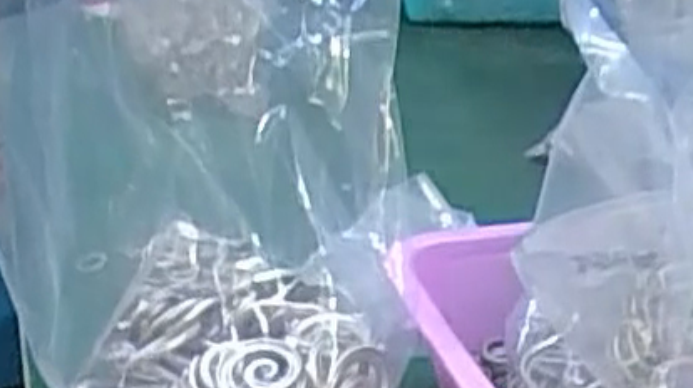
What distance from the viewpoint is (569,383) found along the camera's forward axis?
0.48 m

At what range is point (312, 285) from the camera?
54.8cm

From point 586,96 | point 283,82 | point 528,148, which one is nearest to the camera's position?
point 586,96

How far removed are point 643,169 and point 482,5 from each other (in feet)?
2.96

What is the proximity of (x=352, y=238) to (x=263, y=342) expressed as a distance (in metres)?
0.06

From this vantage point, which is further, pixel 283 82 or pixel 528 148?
pixel 528 148

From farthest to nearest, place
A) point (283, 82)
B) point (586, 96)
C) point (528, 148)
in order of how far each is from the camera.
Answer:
point (528, 148), point (283, 82), point (586, 96)

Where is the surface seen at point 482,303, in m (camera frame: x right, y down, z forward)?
(0.071, 0.057, 0.596)

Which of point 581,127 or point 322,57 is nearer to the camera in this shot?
point 581,127

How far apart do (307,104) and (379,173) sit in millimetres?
46

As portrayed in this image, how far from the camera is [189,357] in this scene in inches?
20.81

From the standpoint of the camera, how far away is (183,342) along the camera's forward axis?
20.89 inches

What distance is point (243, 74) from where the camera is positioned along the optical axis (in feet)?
1.50

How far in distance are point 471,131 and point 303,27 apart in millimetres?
507

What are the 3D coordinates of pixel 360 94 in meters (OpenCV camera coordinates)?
(0.006, -0.044, 0.514)

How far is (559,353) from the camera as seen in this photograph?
1.607 feet

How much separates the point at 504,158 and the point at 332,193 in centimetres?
45.8

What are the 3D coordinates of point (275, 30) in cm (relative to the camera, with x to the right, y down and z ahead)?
(-3.0, -6.9, 49.3)

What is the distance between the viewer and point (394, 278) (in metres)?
0.52

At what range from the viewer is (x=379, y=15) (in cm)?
49.8

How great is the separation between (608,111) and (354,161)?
13.9 centimetres

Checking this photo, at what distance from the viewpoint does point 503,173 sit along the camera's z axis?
36.96 inches
